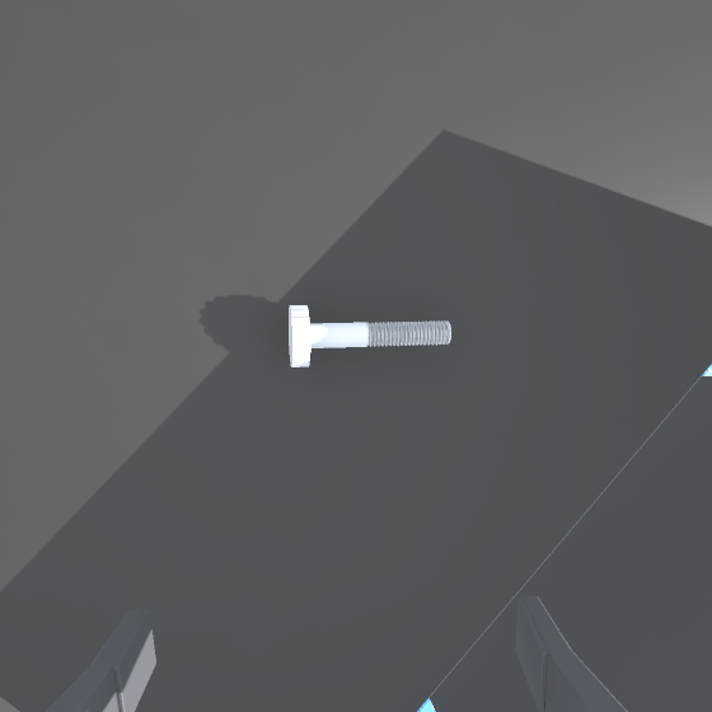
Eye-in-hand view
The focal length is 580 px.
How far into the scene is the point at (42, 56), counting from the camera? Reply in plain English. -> The point at (42, 56) has a depth from the camera of 26.1 centimeters.
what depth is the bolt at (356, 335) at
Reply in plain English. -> The camera sees the bolt at (356, 335) at a depth of 27.1 centimeters.
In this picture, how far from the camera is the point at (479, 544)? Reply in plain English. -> From the lens, the point at (479, 544) is about 30.7 centimeters away.
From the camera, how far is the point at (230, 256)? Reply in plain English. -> The range from the camera to the point at (230, 256) is 27.9 centimeters.
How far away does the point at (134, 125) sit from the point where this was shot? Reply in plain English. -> Measured from the camera, the point at (134, 125) is 26.9 centimeters away.
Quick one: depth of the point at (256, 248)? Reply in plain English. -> From where the picture was taken, the point at (256, 248) is about 28.1 centimeters away.
